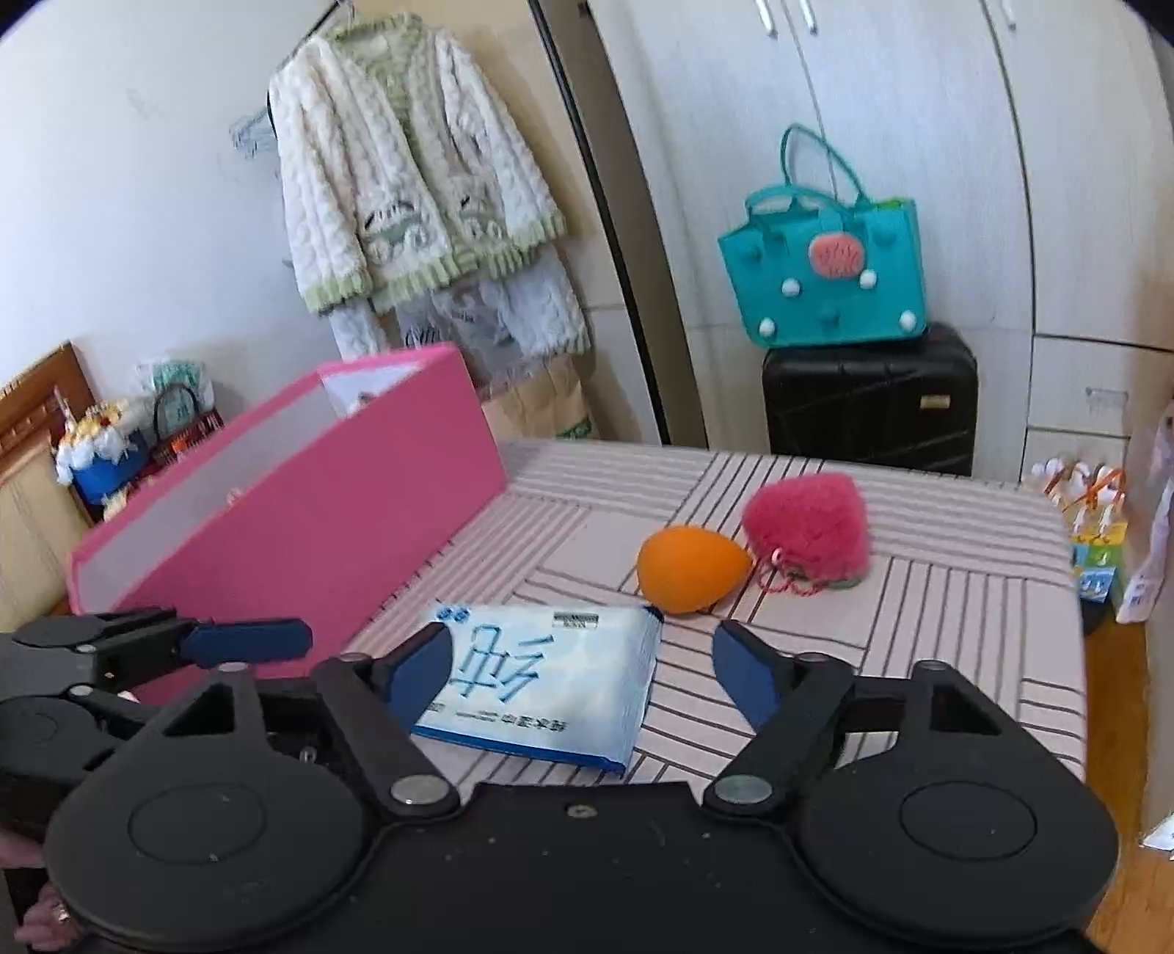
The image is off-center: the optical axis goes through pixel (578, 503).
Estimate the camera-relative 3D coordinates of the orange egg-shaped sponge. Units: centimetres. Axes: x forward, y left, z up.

(23.8, -4.9, -2.6)

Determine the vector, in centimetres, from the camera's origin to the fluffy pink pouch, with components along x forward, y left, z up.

(23.0, -10.2, -0.7)

